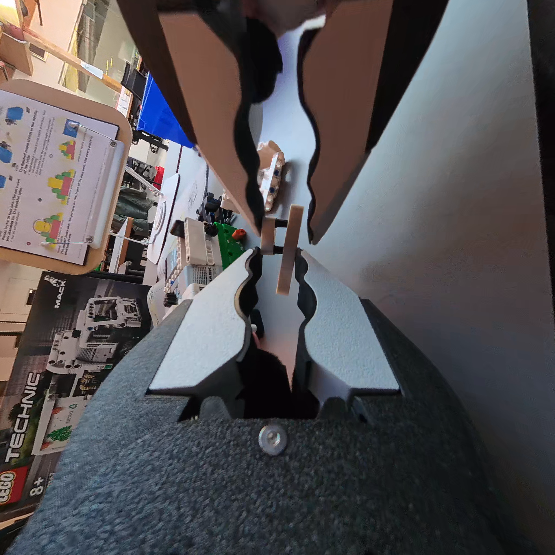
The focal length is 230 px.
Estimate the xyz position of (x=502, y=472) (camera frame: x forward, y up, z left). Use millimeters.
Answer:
(86, -72, -83)

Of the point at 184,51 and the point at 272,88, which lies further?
the point at 272,88

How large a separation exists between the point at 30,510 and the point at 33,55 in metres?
8.31

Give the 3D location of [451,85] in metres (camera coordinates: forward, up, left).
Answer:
(0.123, 0.101, -0.092)

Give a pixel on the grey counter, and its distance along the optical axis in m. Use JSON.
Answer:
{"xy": [450, 270], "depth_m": 0.109}

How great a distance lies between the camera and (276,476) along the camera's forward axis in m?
0.04

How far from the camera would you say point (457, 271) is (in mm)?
107

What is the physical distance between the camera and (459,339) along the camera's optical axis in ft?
0.34

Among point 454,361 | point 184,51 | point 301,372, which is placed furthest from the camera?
point 301,372

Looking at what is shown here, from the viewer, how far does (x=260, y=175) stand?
22.7cm

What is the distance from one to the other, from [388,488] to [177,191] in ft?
1.99

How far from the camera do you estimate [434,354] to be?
0.11 m

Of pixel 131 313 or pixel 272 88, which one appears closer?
pixel 272 88

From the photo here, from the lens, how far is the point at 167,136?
0.47 m

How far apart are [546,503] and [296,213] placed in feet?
0.48

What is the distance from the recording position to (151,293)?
43.0 cm

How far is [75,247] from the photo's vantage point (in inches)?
17.93
